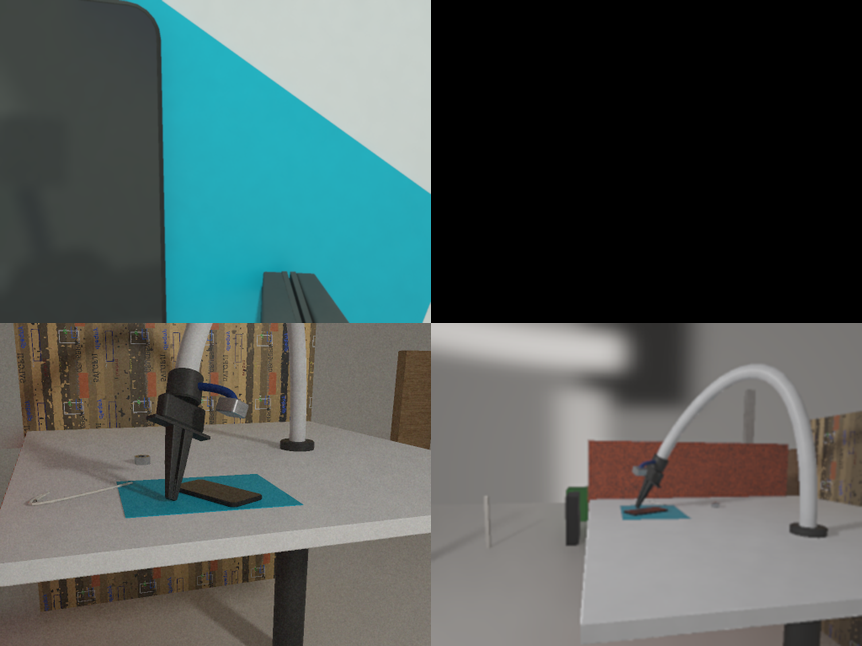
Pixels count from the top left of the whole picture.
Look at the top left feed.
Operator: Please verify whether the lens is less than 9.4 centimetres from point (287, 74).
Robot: No
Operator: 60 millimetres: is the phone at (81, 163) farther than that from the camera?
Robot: Yes
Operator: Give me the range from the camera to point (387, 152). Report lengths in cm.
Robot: Maybe 18.0 centimetres.
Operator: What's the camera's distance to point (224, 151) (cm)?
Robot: Its depth is about 14.9 centimetres.
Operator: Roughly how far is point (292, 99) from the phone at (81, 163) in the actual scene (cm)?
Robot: 8.1 centimetres or so.
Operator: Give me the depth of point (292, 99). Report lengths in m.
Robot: I'd estimate 0.159 metres.
